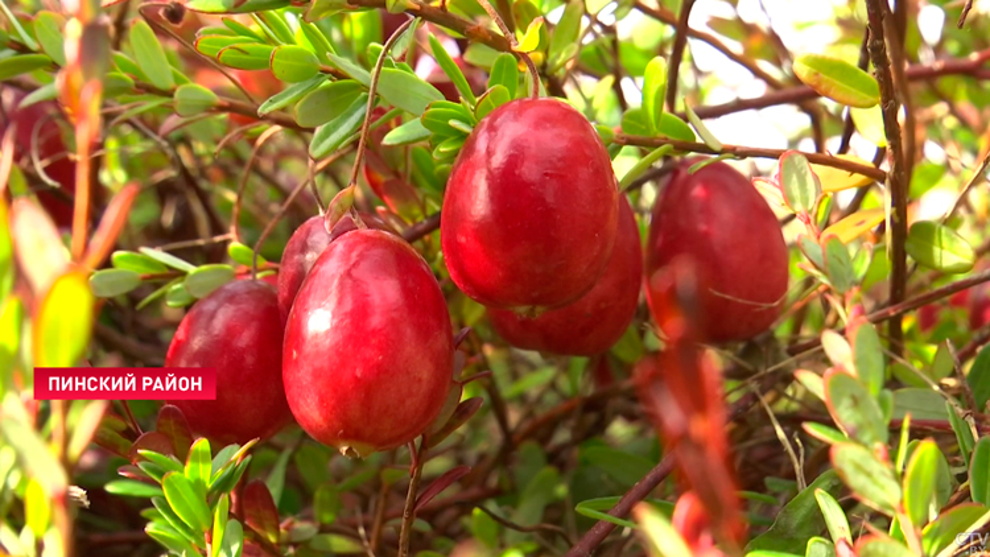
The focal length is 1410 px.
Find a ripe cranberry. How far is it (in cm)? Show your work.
Location: (367, 345)
Endpoints: (359, 456), (375, 231)
Apparent size = sqrt((375 - 359)**2 + (456 - 231)**2) = 226 px
Real size ~ 2.0 cm
Depth = focal length * real size / apparent size = 1410 * 2.0 / 226 = 12.5 cm
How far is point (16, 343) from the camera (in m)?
0.101
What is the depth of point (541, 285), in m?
0.128
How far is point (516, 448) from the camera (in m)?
0.193
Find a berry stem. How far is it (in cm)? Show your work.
Location: (372, 99)
Endpoints: (349, 185), (409, 19)
Apparent size = sqrt((409 - 349)**2 + (185 - 19)**2) = 177 px
Real size ~ 1.6 cm
Depth = focal length * real size / apparent size = 1410 * 1.6 / 177 = 12.7 cm
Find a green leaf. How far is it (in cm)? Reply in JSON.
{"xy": [64, 322], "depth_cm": 9.7}
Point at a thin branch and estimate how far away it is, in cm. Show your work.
Location: (753, 152)
Endpoints: (613, 139), (885, 173)
Apparent size = sqrt((885 - 613)**2 + (173 - 139)**2) = 274 px
Real size ~ 2.8 cm
Depth = focal length * real size / apparent size = 1410 * 2.8 / 274 = 14.4 cm
